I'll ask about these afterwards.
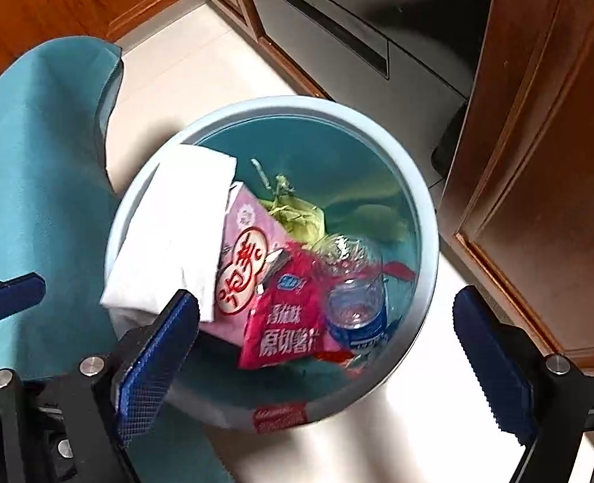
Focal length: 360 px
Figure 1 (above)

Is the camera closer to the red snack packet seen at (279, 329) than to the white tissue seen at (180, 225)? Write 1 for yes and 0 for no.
0
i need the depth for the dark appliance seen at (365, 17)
around 32.9 cm
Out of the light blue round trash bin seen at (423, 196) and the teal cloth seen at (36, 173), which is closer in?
the light blue round trash bin
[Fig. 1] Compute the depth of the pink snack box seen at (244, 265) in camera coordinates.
around 28.3 cm
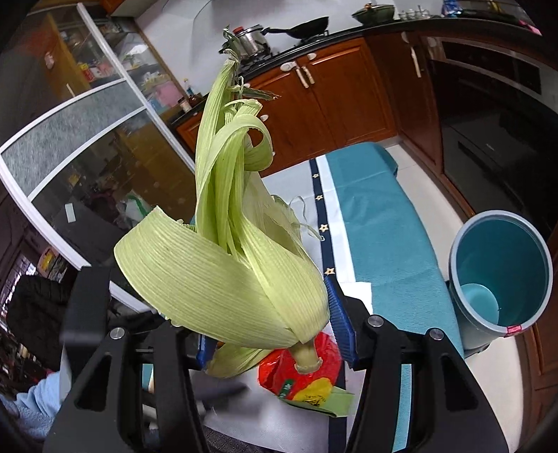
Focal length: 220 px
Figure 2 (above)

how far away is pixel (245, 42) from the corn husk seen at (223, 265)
around 147.5 cm
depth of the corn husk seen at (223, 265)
around 7.7 cm
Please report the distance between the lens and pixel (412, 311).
around 21.8 cm
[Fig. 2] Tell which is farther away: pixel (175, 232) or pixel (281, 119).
pixel (281, 119)
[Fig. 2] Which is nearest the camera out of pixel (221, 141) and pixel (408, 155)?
pixel (221, 141)
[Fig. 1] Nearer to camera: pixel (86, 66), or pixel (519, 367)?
pixel (519, 367)
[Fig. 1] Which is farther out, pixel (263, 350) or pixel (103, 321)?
pixel (263, 350)
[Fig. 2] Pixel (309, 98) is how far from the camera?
around 104.9 cm
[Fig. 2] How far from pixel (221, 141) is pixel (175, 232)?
around 4.0 cm
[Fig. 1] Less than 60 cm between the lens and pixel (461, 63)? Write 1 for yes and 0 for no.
1
